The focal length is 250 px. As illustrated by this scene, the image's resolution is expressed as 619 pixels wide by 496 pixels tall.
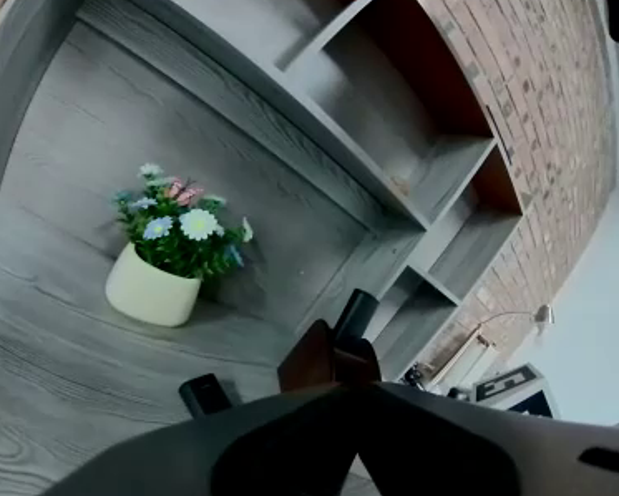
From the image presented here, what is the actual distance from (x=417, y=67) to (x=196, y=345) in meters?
0.551

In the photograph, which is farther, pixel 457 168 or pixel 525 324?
pixel 525 324

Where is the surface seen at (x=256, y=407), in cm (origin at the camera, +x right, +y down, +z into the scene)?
(-1.8, 4.9, 7.0)

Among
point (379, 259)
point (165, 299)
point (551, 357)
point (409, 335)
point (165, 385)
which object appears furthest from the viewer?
point (551, 357)

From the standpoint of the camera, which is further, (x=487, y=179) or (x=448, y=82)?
(x=487, y=179)

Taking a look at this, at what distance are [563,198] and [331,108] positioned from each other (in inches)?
44.53

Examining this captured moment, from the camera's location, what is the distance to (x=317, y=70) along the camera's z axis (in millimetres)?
357

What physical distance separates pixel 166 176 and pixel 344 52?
33.8cm

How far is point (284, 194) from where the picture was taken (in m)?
0.423

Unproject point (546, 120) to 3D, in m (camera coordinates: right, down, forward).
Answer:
(0.755, -0.444, 0.556)

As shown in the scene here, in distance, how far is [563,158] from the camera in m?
0.658

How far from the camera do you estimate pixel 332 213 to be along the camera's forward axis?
1.516 feet

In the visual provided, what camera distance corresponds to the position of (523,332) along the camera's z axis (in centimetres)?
119.3

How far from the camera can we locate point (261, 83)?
27.1 centimetres

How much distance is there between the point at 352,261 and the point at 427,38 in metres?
0.403

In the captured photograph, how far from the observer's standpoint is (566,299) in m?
1.145

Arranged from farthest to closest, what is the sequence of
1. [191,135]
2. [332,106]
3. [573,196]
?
[573,196], [332,106], [191,135]

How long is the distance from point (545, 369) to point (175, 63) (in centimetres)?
213.7

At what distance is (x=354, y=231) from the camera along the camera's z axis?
1.613 feet

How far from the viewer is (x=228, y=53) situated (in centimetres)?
23.6

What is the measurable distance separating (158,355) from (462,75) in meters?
0.560

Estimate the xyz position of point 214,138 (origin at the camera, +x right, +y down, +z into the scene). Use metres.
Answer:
(-0.142, -0.160, 0.355)
